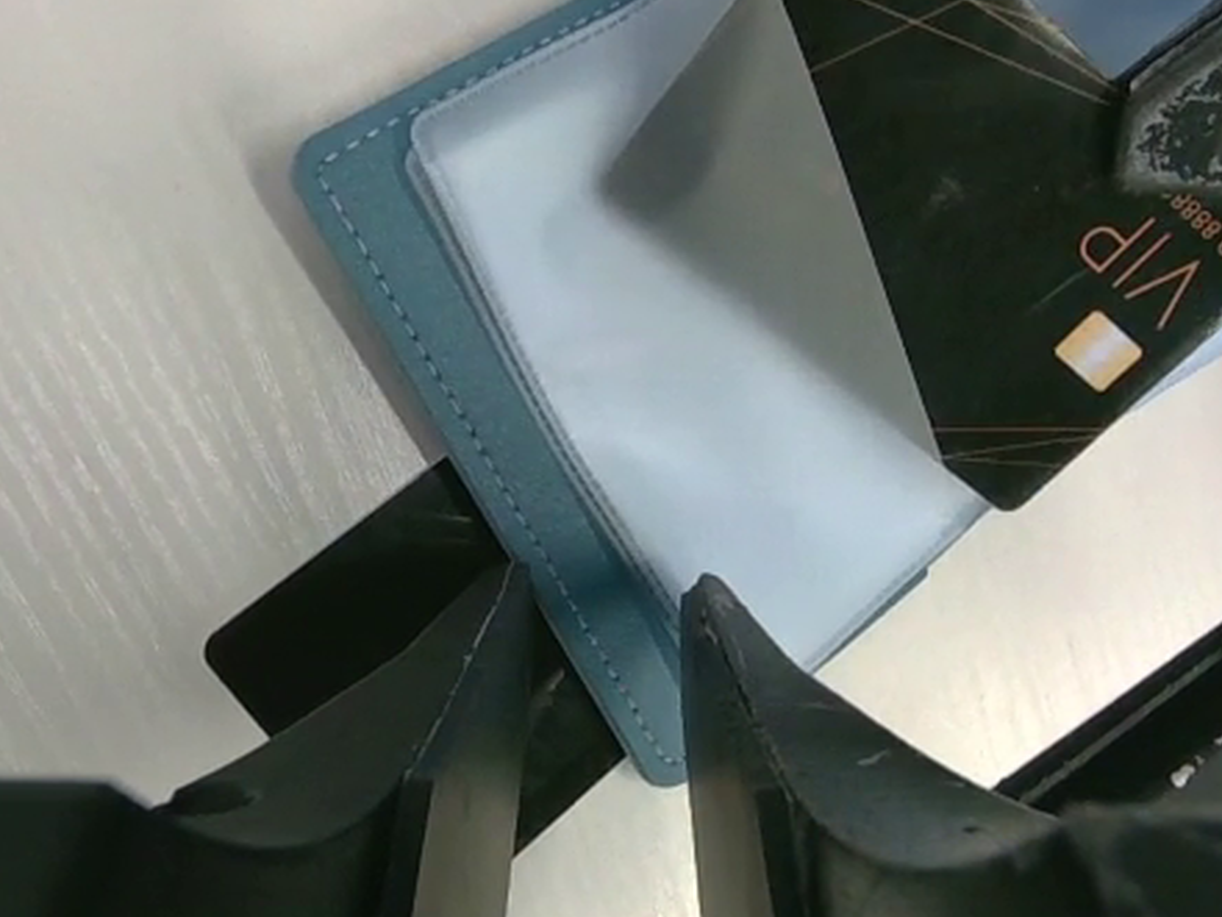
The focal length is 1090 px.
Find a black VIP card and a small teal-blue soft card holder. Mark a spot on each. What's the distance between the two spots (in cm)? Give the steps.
Black VIP card: at (1053, 293), depth ≈ 15.2 cm
Small teal-blue soft card holder: at (645, 445), depth ≈ 15.5 cm
Gap in the image plane ≈ 6.1 cm
Depth gap = 15.5 - 15.2 = 0.3 cm
Straight-line distance = √(gap in the image plane² + depth gap²) = √(6.1² + 0.3²) = 6.1 cm
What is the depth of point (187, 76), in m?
0.130
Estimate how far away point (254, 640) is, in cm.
13.9
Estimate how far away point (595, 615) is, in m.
0.155
